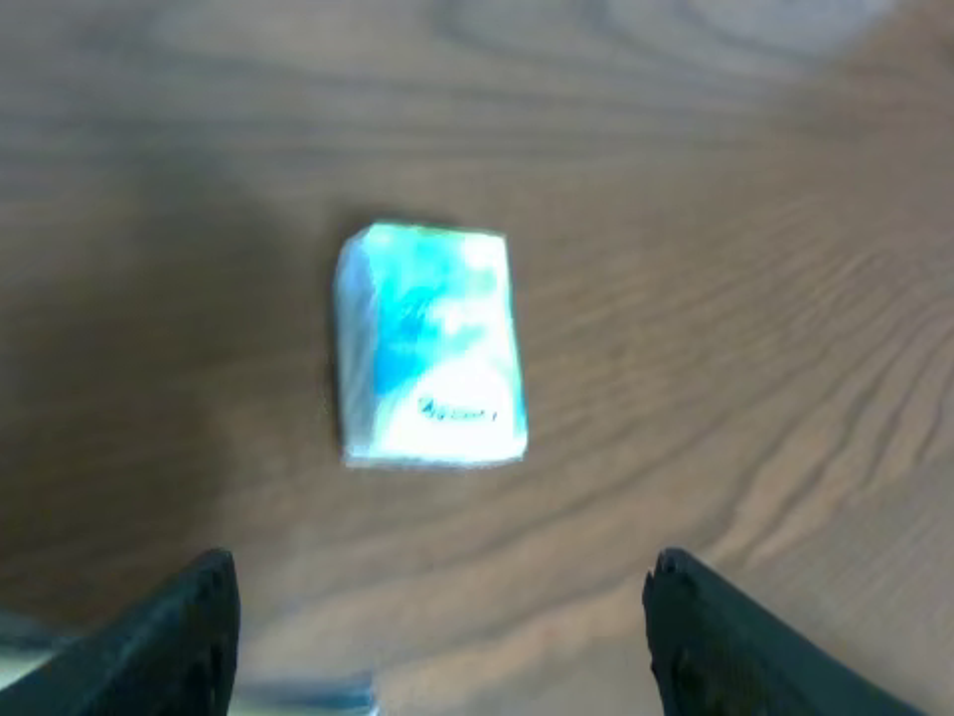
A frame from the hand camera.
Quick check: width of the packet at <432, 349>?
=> Around 5.5 cm, I'd say.
